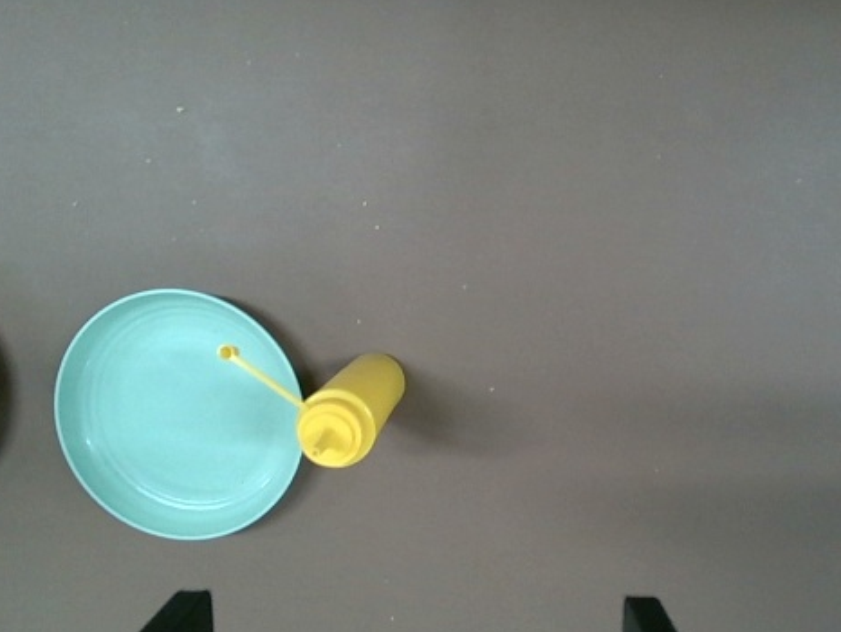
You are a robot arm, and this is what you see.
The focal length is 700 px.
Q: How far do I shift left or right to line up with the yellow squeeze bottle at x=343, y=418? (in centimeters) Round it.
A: 6 centimeters left.
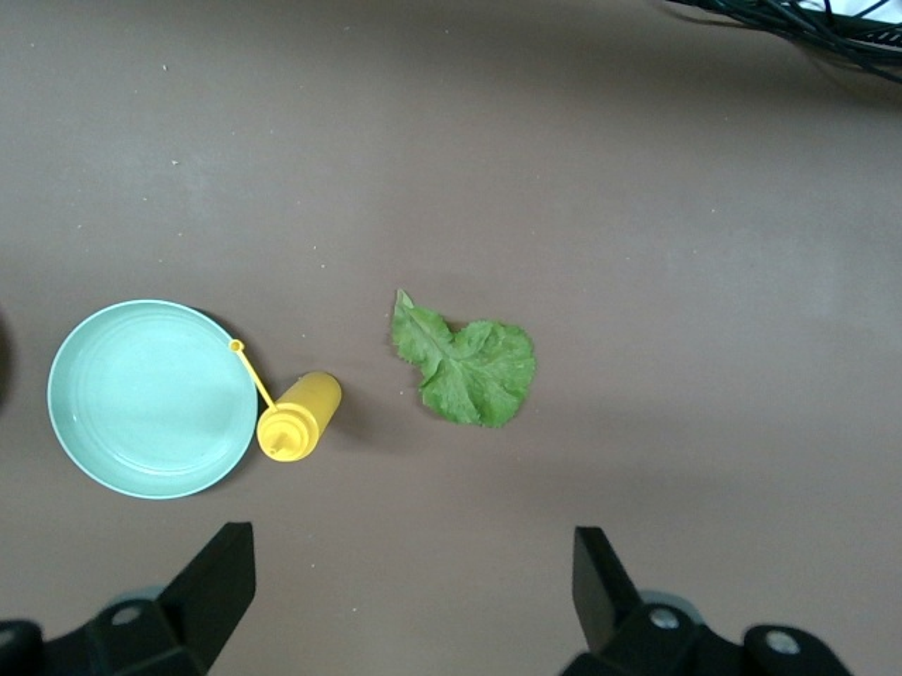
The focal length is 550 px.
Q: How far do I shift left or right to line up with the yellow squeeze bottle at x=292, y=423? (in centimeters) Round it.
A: 11 centimeters left.
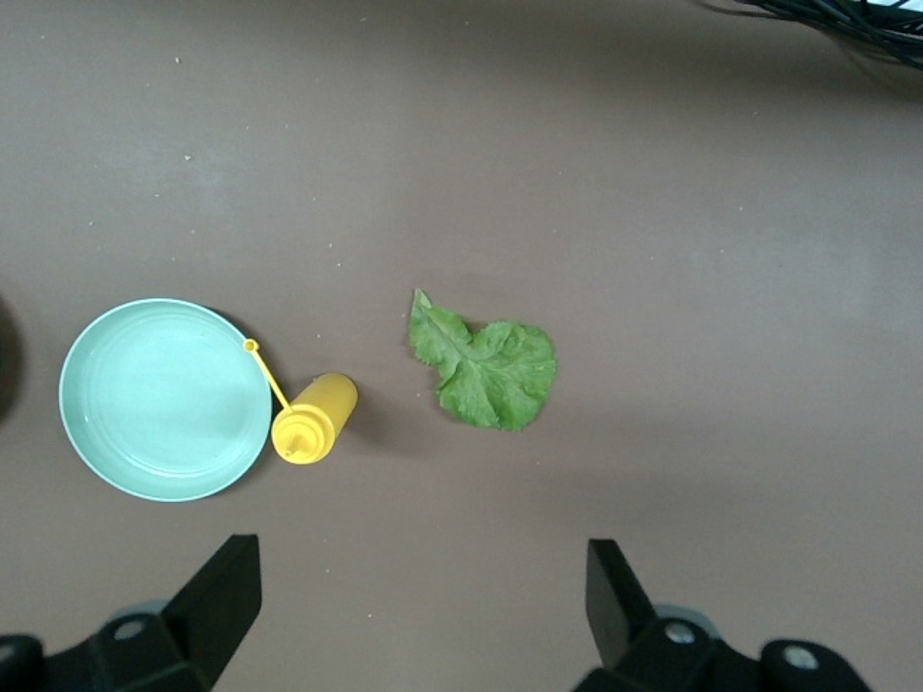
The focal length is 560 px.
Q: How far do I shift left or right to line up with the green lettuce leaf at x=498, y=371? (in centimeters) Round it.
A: 5 centimeters right.
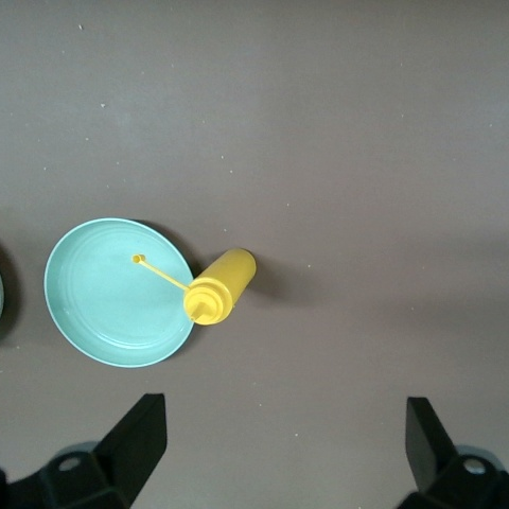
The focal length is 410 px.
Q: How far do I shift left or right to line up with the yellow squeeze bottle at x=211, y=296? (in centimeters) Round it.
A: 8 centimeters left.
